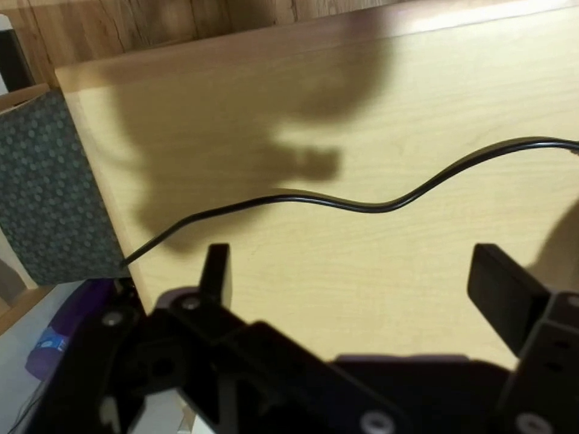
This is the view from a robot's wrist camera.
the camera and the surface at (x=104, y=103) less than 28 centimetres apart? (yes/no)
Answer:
No
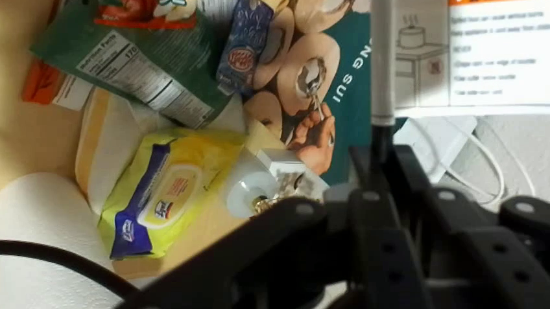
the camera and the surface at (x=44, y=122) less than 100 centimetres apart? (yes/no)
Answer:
Yes
